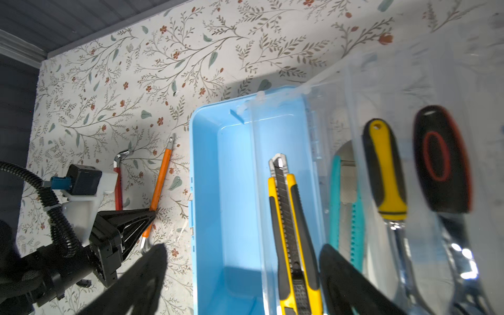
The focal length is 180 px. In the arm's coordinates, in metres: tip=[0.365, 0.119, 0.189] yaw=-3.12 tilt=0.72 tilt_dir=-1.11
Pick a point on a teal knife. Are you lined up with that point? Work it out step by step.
Teal knife: at (344, 191)
Spot straight below the gripper: (272, 222)
Error right in the picture ≈ 0.067 m
Error up in the picture ≈ 0.029 m
Picture right, in the arm's axes = (cos(yaw), sin(yaw)) = (cos(-3.12), sin(-3.12)) = (-1.000, -0.022)
Picture up, in the arm's axes = (-sin(yaw), cos(yaw)) = (0.022, -1.000)
Move = error right * picture right + error up * picture up = 0.067 * (-1.000, -0.022) + 0.029 * (0.022, -1.000) = (-0.066, -0.030) m
Goal = tip + move = (0.365, 0.119) + (-0.066, -0.030) = (0.299, 0.089) m
Distance to move = sqrt((-0.066)^2 + (-0.030)^2) = 0.072 m
Lined up (within 0.02 m)? 0.072 >= 0.02, so no
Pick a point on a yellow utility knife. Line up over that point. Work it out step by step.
Yellow utility knife: at (289, 218)
Spot straight below the gripper: (272, 222)
Error right in the picture ≈ 0.016 m
Error up in the picture ≈ 0.004 m
Picture right, in the arm's axes = (cos(yaw), sin(yaw)) = (cos(-3.12), sin(-3.12)) = (-1.000, -0.022)
Picture up, in the arm's axes = (-sin(yaw), cos(yaw)) = (0.022, -1.000)
Move = error right * picture right + error up * picture up = 0.016 * (-1.000, -0.022) + 0.004 * (0.022, -1.000) = (-0.016, -0.004) m
Goal = tip + move = (0.365, 0.119) + (-0.016, -0.004) = (0.349, 0.115) m
Distance to move = sqrt((-0.016)^2 + (-0.004)^2) = 0.016 m
Already lined up (within 0.02 m)? 0.016 < 0.02, so yes
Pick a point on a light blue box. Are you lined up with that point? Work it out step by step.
Light blue box: at (226, 191)
Spot straight below the gripper: (272, 222)
Error right in the picture ≈ -0.090 m
Error up in the picture ≈ 0.026 m
Picture right, in the arm's axes = (cos(yaw), sin(yaw)) = (cos(-3.12), sin(-3.12)) = (-1.000, -0.022)
Picture up, in the arm's axes = (-sin(yaw), cos(yaw)) = (0.022, -1.000)
Move = error right * picture right + error up * picture up = -0.090 * (-1.000, -0.022) + 0.026 * (0.022, -1.000) = (0.091, -0.024) m
Goal = tip + move = (0.365, 0.119) + (0.091, -0.024) = (0.456, 0.095) m
Distance to move = sqrt(0.091^2 + (-0.024)^2) = 0.094 m
Lined up (within 0.02 m)? 0.094 >= 0.02, so no
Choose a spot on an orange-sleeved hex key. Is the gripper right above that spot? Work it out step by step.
Orange-sleeved hex key: at (161, 180)
Spot straight below the gripper: (272, 222)
Error right in the picture ≈ -0.224 m
Error up in the picture ≈ 0.045 m
Picture right, in the arm's axes = (cos(yaw), sin(yaw)) = (cos(-3.12), sin(-3.12)) = (-1.000, -0.022)
Picture up, in the arm's axes = (-sin(yaw), cos(yaw)) = (0.022, -1.000)
Move = error right * picture right + error up * picture up = -0.224 * (-1.000, -0.022) + 0.045 * (0.022, -1.000) = (0.225, -0.040) m
Goal = tip + move = (0.365, 0.119) + (0.225, -0.040) = (0.590, 0.079) m
Distance to move = sqrt(0.225^2 + (-0.040)^2) = 0.229 m
Lined up (within 0.02 m)? 0.229 >= 0.02, so no
